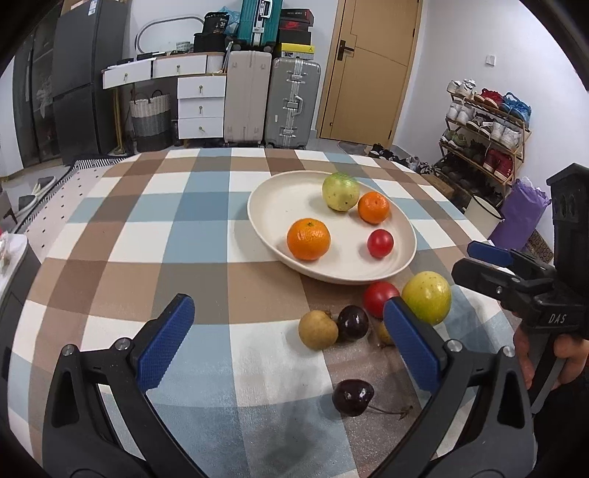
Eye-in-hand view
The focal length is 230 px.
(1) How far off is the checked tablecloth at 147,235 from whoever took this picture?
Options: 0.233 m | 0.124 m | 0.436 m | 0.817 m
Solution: 0.233 m
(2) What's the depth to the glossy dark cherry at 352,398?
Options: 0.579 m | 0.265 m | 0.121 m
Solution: 0.121 m
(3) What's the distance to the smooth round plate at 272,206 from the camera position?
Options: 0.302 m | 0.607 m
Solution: 0.302 m
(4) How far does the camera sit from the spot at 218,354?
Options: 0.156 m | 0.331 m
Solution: 0.156 m
